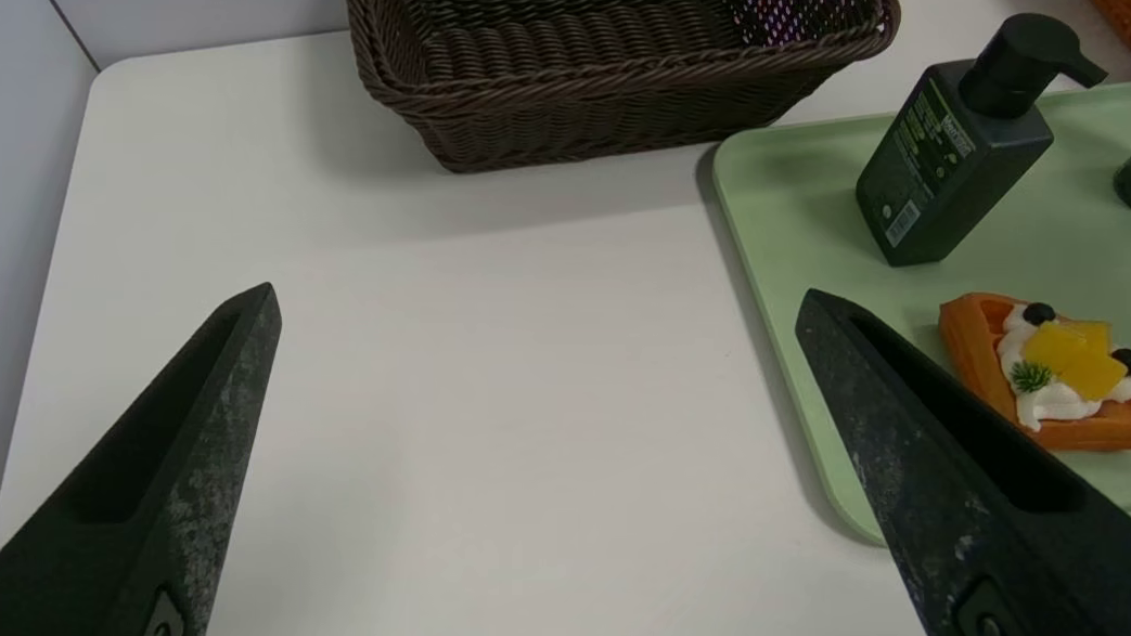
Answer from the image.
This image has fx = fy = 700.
would the slim black bottle at 967,139 be more than 4.2 centimeters across
Format: JSON
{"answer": true}
How far from the camera would you say the slim black bottle at 967,139 is, in cm? Format: JSON
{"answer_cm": 33.1}
distance the dark basket at 557,47 and the tray at 1107,269
Measure in cm. Format: JSON
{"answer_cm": 36.7}
